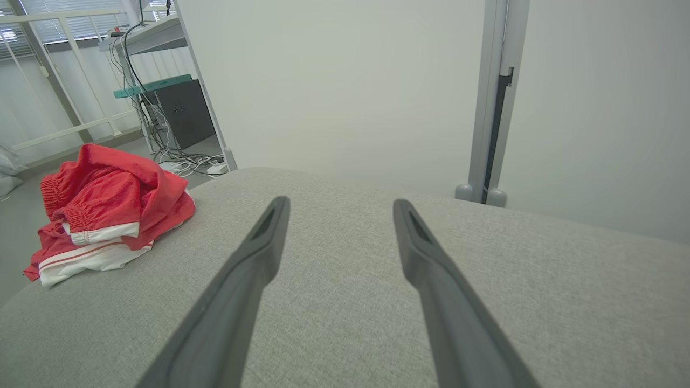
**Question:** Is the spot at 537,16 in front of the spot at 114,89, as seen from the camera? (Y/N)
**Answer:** Y

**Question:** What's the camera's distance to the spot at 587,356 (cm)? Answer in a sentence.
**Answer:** The image puts the spot at 587,356 at a depth of 16.8 cm.

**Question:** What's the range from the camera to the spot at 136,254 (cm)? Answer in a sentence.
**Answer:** The distance from the camera to the spot at 136,254 is 34.3 cm.

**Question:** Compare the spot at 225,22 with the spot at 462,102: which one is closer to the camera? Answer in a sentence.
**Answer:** Between the spot at 225,22 and the spot at 462,102, the lens is nearest to the spot at 462,102.

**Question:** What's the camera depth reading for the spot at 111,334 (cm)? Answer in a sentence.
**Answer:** The camera is separated from the spot at 111,334 by 24.7 cm.

